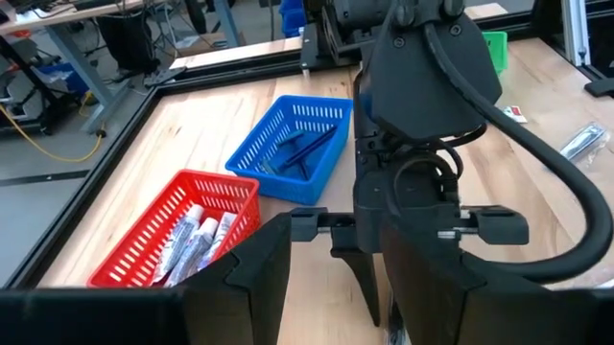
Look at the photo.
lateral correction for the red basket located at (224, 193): Left.
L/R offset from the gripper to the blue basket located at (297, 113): 3 centimetres to the left.
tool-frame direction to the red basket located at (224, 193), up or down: Down.
